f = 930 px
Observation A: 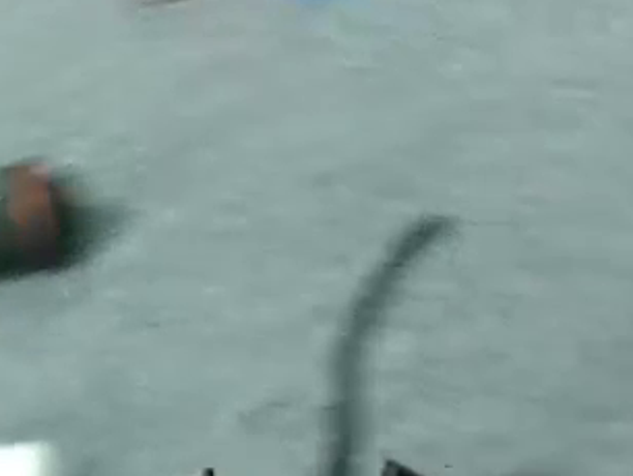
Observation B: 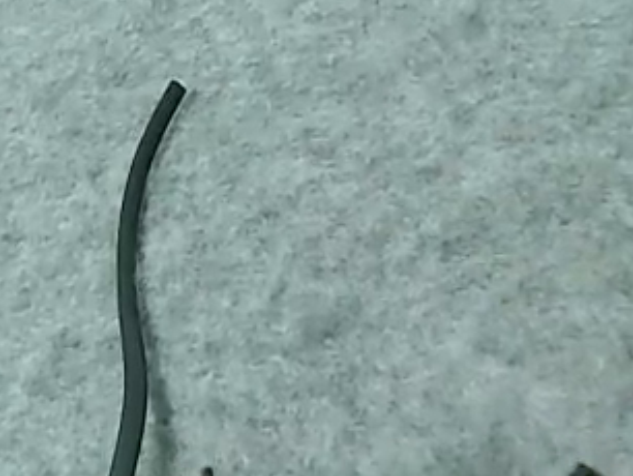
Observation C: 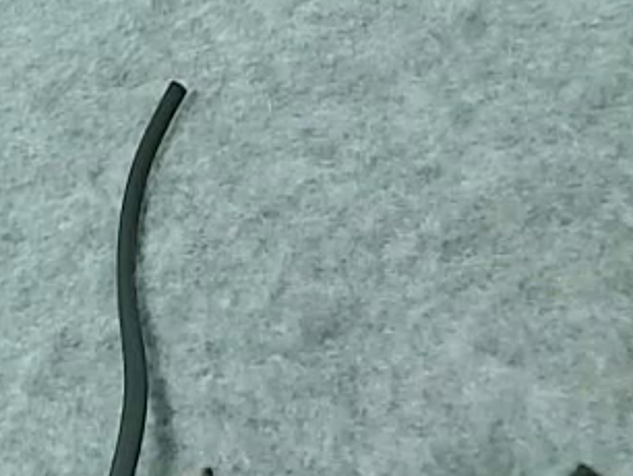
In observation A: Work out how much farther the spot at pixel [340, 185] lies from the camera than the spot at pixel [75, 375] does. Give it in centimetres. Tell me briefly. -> Just about 4.8 cm.
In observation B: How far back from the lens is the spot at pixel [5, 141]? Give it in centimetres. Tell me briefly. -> It's roughly 29.4 cm from the lens.
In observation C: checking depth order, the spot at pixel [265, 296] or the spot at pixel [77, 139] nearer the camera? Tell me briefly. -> The spot at pixel [265, 296], it seems.
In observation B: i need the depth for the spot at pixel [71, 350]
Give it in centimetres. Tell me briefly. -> Its depth is about 23.4 cm.
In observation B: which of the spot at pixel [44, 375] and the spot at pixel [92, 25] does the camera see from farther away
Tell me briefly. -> I think the spot at pixel [92, 25].
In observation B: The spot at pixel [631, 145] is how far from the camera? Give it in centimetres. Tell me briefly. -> 21.2 cm or so.
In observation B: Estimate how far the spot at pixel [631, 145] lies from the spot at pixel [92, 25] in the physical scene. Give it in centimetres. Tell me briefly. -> Around 18.1 cm, point to point.
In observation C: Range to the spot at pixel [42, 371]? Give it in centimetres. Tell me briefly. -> Looks like 23.4 cm.
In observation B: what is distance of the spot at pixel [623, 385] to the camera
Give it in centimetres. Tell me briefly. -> Maybe 18.1 cm.
